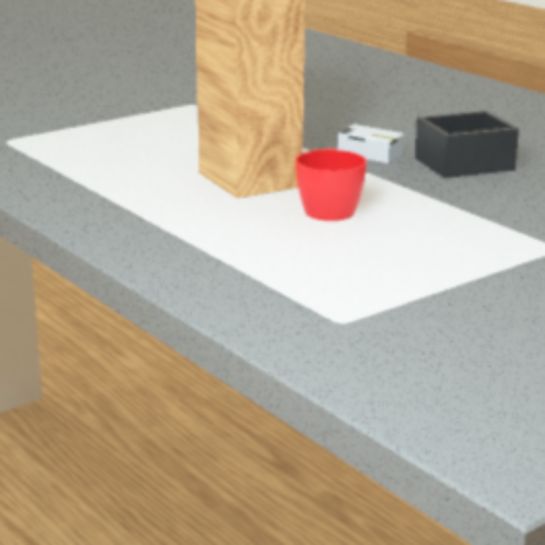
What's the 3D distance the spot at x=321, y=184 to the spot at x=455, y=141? 6.5 inches
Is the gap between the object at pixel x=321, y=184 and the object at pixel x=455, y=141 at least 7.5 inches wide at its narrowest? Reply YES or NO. NO
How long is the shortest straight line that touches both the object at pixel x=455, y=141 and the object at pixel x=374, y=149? 0.5 inches
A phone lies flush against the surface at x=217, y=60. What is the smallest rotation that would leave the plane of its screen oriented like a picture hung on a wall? 0°
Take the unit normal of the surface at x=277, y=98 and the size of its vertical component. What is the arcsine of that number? 0°
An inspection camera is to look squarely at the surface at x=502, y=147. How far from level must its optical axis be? 0°
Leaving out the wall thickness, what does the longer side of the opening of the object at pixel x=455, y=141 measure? 2.4 inches
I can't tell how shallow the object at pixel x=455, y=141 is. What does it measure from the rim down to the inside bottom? 1.4 inches
